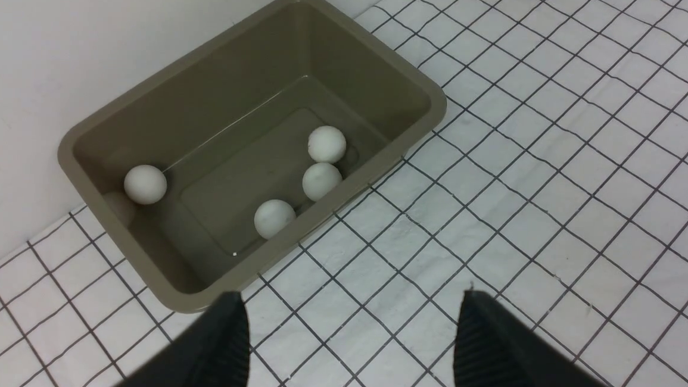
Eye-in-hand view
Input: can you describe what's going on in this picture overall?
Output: an olive-brown open bin with a few white balls in it sits on a wrinkled white cloth with a dark grid pattern. two dark, blurry gripper fingers poke in at the bottom edge of the view.
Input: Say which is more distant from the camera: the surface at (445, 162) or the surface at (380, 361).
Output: the surface at (445, 162)
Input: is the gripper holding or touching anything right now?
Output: no, the fingers are apart with nothing between them and they don't seem to be touching anything.
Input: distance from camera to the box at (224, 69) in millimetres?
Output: 553 millimeters
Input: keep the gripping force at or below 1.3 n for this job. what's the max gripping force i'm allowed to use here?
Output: the gripping force limit is 1.3 n.
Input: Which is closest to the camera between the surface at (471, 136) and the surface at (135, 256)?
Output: the surface at (135, 256)
